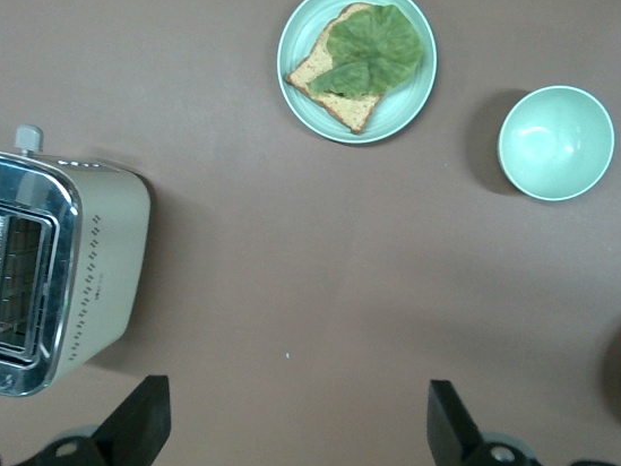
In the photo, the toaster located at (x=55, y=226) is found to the left of the gripper.
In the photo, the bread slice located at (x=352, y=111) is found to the right of the gripper.
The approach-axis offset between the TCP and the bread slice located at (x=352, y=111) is 0.404 m.
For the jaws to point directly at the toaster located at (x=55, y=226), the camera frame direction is up.
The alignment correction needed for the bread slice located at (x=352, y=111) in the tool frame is 0.041 m right and 0.186 m up.
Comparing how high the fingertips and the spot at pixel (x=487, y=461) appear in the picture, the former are higher.
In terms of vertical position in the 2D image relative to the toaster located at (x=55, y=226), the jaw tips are further down.
